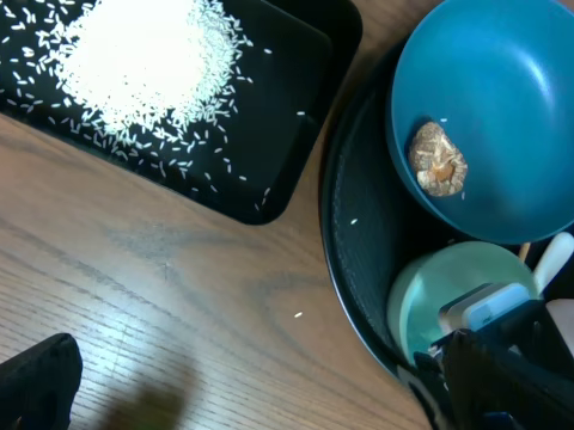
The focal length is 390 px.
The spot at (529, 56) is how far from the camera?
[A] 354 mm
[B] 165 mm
[A]

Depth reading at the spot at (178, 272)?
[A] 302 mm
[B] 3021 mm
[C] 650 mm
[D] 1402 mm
[A]

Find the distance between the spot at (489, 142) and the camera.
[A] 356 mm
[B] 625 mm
[A]

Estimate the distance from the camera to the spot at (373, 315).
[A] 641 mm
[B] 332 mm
[B]

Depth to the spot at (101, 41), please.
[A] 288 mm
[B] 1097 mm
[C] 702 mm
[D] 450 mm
[A]

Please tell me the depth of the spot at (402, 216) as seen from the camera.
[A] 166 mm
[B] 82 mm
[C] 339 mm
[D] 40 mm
[C]

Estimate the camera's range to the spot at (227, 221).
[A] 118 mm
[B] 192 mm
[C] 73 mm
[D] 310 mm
[D]

